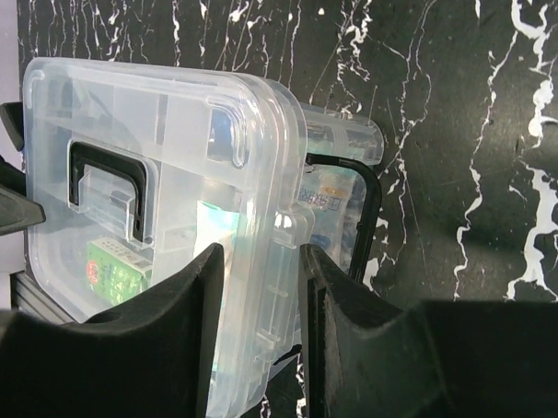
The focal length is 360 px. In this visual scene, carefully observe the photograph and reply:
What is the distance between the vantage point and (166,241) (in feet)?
0.573

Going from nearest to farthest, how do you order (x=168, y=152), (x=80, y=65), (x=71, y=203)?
(x=168, y=152)
(x=80, y=65)
(x=71, y=203)

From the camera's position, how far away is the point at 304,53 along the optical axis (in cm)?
26.7

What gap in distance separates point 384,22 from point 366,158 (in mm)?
89

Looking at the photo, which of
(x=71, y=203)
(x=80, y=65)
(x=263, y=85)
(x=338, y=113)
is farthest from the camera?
(x=338, y=113)

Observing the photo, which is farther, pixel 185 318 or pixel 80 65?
pixel 80 65

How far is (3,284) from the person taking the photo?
66.2 centimetres

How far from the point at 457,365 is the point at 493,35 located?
222 millimetres

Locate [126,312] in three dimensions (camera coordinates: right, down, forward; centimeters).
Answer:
(-3.2, 2.1, 7.5)

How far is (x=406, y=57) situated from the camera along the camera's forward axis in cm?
22.5

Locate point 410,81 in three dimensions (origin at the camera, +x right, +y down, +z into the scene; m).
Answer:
(0.082, -0.080, 0.225)

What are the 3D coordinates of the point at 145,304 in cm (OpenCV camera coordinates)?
(-3.0, 2.1, 8.2)

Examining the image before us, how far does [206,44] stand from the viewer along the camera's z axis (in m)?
0.323

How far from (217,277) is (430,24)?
0.643ft

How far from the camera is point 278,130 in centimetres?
13.7

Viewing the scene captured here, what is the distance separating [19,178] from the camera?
291 millimetres

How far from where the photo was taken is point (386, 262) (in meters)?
0.247

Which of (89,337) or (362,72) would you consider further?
(362,72)

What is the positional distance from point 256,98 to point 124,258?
126mm

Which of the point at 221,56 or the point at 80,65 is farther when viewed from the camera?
the point at 221,56

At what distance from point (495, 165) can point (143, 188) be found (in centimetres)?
19.1

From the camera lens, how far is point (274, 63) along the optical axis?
283 mm

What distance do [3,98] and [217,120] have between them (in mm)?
617
